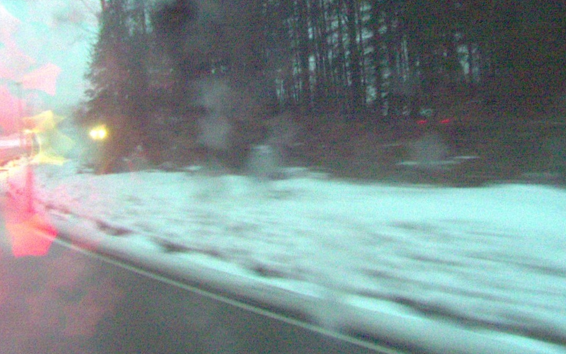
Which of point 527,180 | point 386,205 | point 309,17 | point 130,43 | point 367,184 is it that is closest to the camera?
point 386,205

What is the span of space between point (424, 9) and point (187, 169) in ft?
42.7

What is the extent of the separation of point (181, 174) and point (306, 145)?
430 centimetres

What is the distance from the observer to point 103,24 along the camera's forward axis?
107 feet

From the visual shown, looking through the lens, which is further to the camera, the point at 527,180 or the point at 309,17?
the point at 309,17

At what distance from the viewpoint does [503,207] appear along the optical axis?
5.94 m

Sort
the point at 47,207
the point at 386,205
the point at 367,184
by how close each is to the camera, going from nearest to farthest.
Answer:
1. the point at 386,205
2. the point at 367,184
3. the point at 47,207

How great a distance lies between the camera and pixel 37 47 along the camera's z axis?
11.1 metres

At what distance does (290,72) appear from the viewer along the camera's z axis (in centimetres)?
2527

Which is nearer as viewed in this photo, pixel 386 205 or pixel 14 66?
pixel 386 205

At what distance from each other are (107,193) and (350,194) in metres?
6.63

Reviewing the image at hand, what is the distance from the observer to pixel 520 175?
295 inches

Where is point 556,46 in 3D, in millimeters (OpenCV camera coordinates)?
(5567, -2618, 11073)

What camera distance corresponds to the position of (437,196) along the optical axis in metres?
6.70

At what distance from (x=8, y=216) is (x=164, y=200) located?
381 centimetres

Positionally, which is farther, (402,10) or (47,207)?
(402,10)

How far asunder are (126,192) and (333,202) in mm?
5756

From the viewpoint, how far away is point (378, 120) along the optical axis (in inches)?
1032

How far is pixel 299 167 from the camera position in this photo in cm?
1163

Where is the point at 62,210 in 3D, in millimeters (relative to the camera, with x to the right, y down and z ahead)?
(-5226, 776, 12346)

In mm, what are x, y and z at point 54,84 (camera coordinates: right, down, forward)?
(-5125, -2002, 11480)

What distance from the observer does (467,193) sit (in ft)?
22.2

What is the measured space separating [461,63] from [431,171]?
55.4 feet
